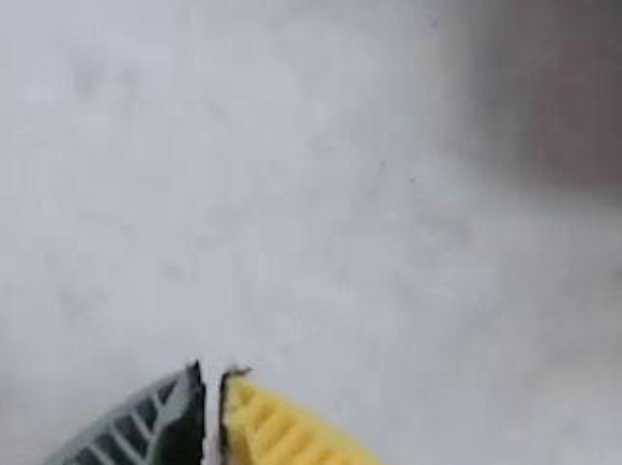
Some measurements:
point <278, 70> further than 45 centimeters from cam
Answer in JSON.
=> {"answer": false}
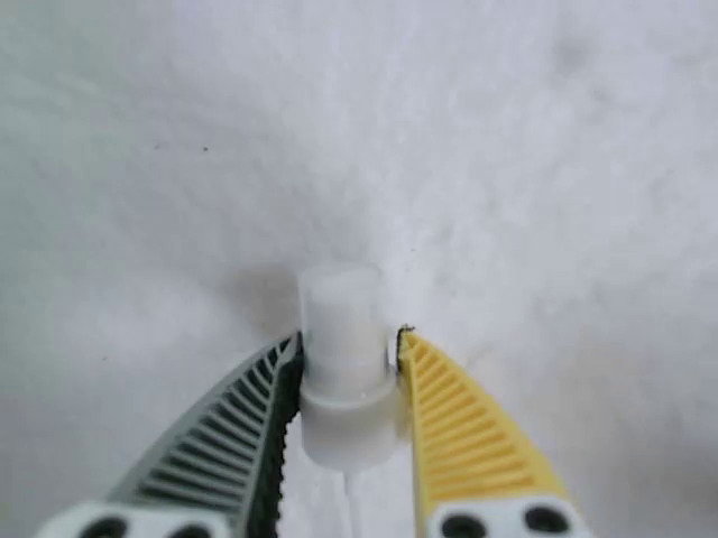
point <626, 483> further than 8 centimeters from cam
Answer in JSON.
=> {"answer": true}
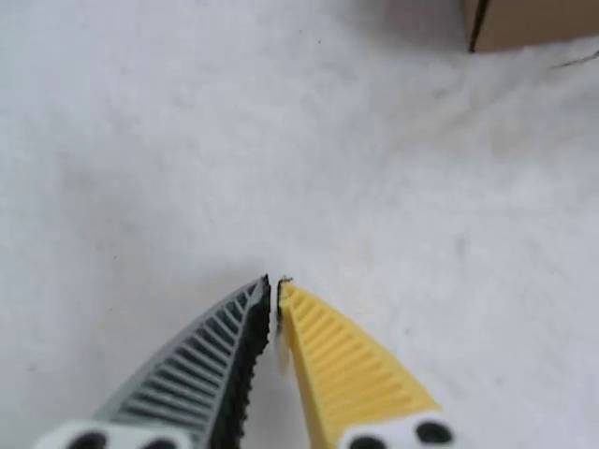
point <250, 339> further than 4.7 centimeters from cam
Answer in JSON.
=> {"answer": true}
